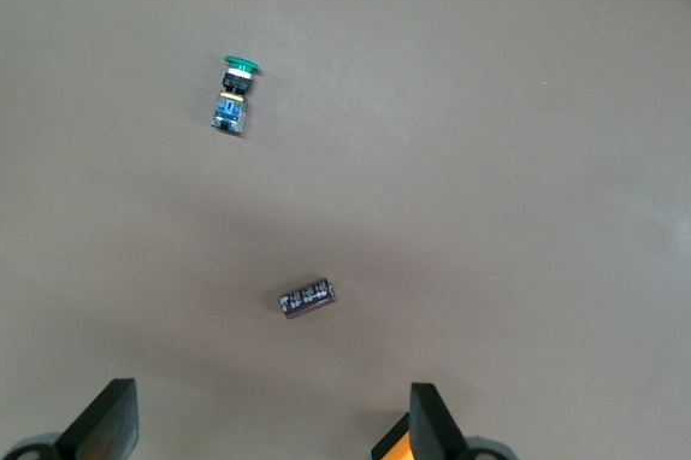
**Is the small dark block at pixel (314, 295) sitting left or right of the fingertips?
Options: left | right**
right

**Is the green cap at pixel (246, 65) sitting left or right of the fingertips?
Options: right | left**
left

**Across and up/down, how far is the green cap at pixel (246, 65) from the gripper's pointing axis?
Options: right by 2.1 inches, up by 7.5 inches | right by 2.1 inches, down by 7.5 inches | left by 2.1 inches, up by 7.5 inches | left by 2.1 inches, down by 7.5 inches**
left by 2.1 inches, up by 7.5 inches

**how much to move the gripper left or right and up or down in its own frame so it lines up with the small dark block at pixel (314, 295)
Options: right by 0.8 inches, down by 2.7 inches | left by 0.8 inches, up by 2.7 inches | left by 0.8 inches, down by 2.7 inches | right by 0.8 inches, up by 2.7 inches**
right by 0.8 inches, down by 2.7 inches

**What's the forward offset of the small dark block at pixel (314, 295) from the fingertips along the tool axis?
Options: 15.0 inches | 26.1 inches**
15.0 inches

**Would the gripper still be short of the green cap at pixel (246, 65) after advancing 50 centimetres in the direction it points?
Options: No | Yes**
No

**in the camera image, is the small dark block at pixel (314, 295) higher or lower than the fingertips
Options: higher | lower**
higher

